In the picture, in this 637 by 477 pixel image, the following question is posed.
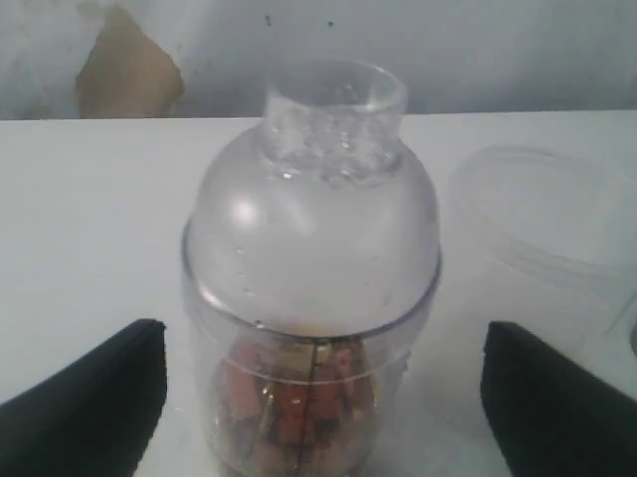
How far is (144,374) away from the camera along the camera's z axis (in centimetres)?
10.5

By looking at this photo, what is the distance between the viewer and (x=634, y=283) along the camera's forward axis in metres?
0.400

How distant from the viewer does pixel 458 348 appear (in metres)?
0.325

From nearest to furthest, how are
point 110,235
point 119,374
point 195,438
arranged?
1. point 119,374
2. point 195,438
3. point 110,235

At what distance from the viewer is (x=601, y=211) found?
477 millimetres

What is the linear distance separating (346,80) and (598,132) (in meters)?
0.320

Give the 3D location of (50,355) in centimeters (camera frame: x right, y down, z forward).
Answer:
(-15.7, 8.2, 29.1)

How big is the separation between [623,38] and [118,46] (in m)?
0.615

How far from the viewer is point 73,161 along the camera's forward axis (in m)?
0.457

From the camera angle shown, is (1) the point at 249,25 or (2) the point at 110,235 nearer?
(2) the point at 110,235

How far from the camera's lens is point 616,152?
576 mm

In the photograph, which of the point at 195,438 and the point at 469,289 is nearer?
the point at 195,438

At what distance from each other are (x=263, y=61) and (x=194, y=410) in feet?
1.324

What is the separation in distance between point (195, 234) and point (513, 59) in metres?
0.465

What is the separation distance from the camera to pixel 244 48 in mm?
545

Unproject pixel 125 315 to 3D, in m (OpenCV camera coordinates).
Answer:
(-0.124, 0.064, 0.320)

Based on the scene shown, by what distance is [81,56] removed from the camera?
0.516 meters
